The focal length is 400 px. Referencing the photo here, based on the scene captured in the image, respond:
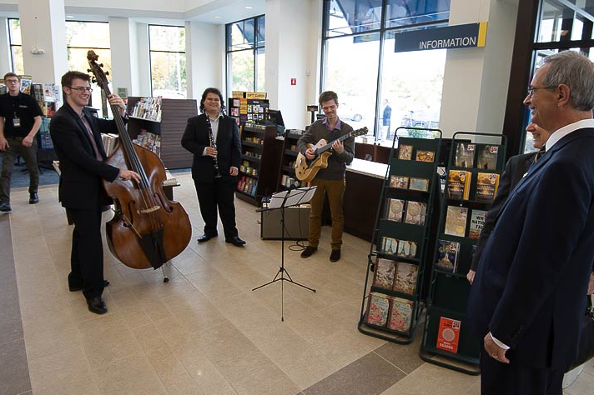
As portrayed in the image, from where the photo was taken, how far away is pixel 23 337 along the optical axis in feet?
9.99

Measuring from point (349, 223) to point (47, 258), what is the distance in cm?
340

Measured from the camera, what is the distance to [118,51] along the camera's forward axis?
43.9 ft

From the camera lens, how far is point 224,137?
4.58 m

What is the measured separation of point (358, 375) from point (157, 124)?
25.8 feet

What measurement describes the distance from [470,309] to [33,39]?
9.48 m

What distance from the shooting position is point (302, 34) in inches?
373

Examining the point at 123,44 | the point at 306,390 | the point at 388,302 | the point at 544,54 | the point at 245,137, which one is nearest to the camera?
the point at 306,390

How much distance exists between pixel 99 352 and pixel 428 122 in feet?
22.5

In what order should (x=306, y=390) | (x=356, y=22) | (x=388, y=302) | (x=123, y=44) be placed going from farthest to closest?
(x=123, y=44) → (x=356, y=22) → (x=388, y=302) → (x=306, y=390)

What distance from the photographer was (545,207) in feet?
4.00

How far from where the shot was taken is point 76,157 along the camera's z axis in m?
3.09

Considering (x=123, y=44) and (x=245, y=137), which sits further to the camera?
(x=123, y=44)

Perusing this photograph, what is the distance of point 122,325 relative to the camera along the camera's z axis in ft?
10.5

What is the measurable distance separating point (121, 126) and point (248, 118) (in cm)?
395

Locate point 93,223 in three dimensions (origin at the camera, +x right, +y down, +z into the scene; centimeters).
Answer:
(-160, 20, 331)

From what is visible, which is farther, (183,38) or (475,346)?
(183,38)

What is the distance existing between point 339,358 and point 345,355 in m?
0.06

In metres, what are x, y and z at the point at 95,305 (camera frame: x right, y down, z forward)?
(-1.60, 0.86, 3.36)

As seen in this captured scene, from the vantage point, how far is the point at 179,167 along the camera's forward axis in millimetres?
9484

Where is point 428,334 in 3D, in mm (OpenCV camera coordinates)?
(941, 974, 2800)

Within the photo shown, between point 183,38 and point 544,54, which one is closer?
point 544,54

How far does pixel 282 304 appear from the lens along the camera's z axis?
3.44 metres
